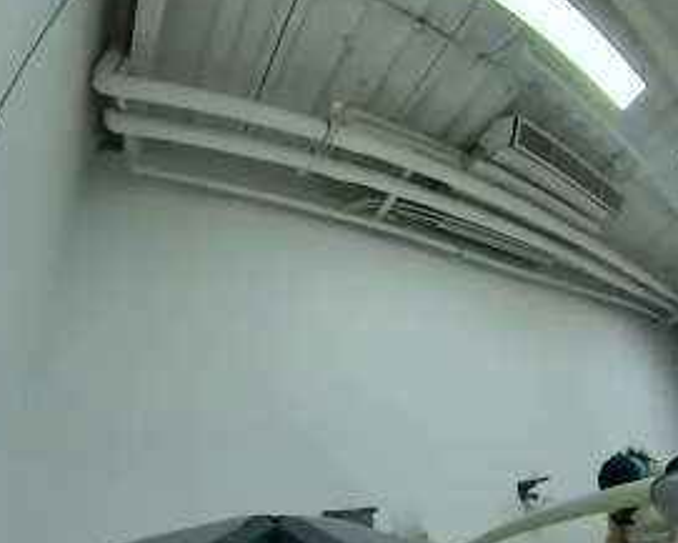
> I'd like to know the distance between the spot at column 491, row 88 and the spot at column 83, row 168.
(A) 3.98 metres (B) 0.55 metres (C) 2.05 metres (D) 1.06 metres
(C)
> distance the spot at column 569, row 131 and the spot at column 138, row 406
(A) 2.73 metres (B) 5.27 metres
(A)
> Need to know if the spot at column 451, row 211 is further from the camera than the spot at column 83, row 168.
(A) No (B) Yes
(B)
